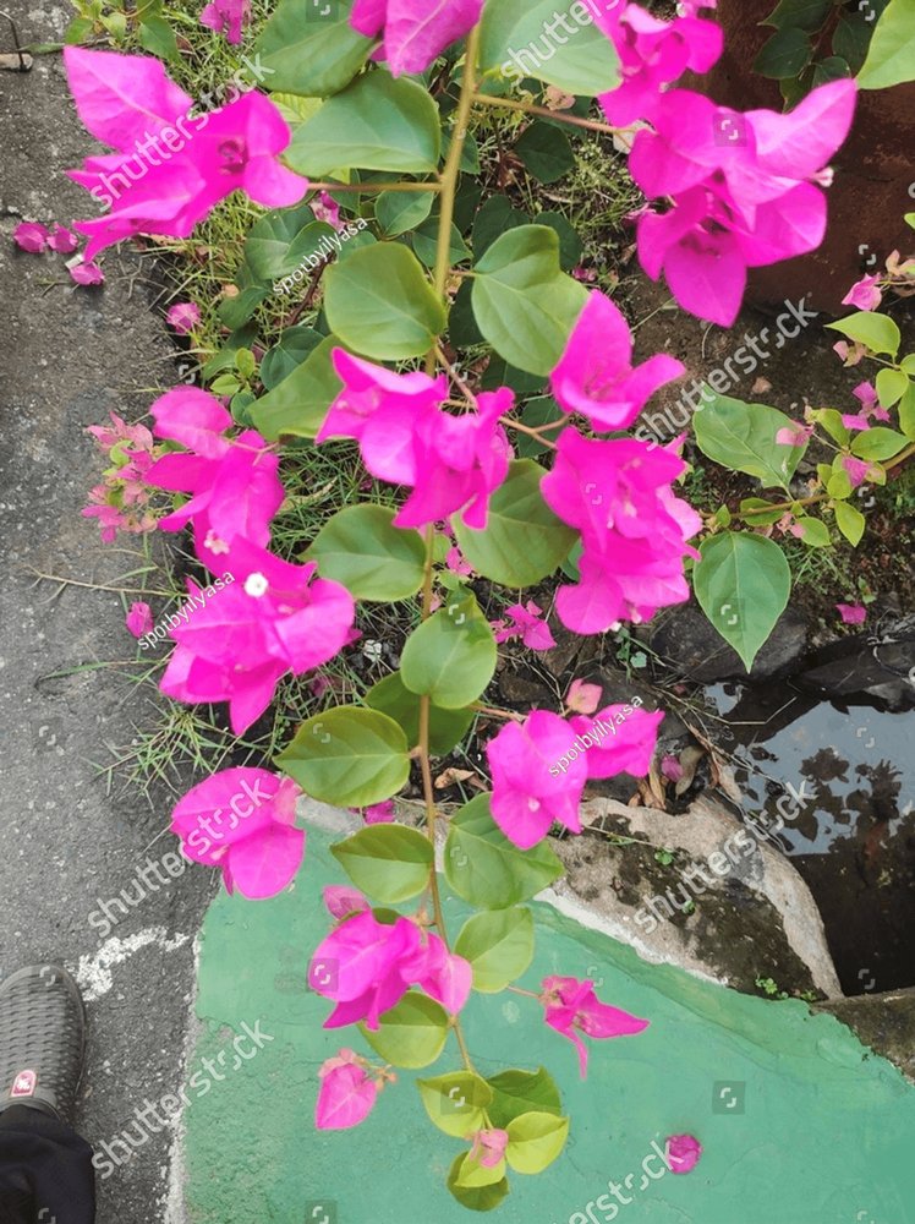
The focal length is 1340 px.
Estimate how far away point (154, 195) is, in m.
0.387
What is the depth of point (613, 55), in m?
0.398
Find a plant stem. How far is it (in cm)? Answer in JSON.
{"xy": [546, 111], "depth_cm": 44.6}
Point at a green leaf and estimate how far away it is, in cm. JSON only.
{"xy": [371, 130], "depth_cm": 42.3}
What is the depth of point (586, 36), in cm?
40.3
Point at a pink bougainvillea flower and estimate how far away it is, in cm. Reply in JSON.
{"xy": [179, 149], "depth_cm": 39.0}
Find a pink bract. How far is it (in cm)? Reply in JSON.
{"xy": [242, 829], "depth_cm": 48.9}
